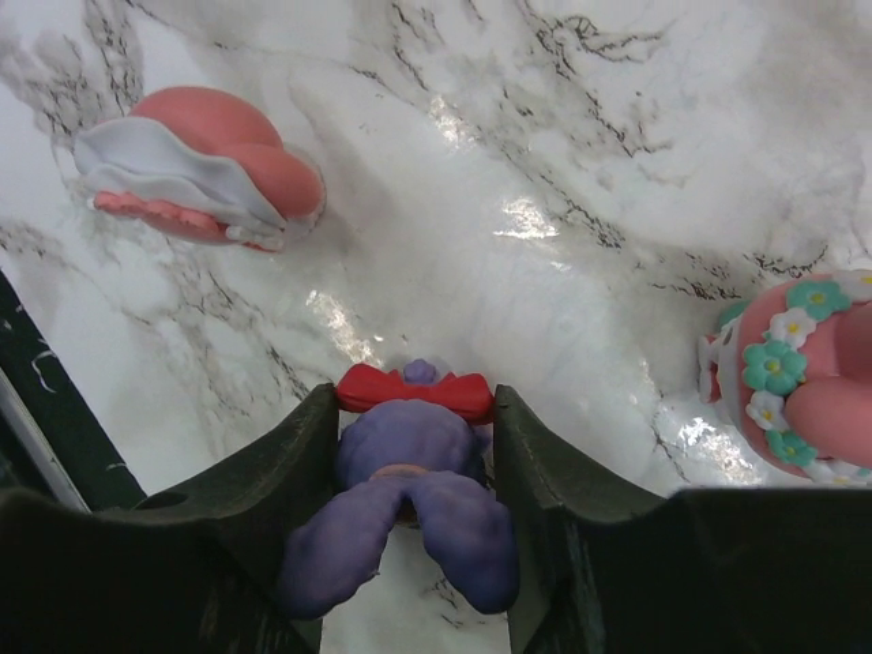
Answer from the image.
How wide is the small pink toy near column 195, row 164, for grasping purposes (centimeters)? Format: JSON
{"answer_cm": 3.6}
